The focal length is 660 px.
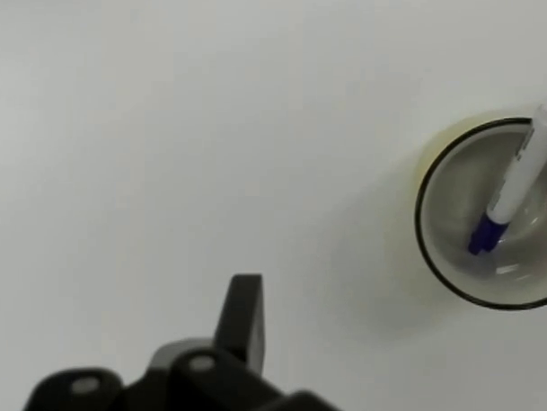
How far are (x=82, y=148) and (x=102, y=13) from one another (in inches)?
3.27

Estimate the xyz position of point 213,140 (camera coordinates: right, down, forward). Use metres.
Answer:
(-0.037, -0.040, 0.412)

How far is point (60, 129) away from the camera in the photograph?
0.423 metres

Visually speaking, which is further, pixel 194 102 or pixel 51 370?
pixel 51 370

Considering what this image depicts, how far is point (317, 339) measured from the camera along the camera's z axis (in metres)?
0.433

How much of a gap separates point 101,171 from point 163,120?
53mm

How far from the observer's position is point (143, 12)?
400mm

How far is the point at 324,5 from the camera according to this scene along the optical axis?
1.261ft

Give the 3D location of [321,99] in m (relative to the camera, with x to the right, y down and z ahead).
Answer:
(0.029, -0.064, 0.397)

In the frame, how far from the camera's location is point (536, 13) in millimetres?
369

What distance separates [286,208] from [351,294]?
7.1 centimetres

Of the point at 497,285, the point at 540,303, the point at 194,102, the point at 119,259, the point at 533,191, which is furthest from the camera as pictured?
the point at 119,259

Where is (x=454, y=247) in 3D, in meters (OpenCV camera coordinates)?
(0.109, 0.025, 0.388)

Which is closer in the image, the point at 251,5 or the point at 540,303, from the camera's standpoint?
the point at 540,303

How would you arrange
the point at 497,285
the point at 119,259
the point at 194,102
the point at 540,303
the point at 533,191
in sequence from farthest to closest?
1. the point at 119,259
2. the point at 194,102
3. the point at 533,191
4. the point at 497,285
5. the point at 540,303

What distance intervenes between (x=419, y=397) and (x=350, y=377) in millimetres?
48

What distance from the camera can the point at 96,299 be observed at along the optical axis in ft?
1.468

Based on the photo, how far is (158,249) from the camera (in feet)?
1.421

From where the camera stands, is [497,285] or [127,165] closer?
[497,285]

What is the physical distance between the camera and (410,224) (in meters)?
0.407

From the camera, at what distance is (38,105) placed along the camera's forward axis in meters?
0.422

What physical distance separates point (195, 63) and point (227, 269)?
5.15 inches

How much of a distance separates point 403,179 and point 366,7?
4.09 inches
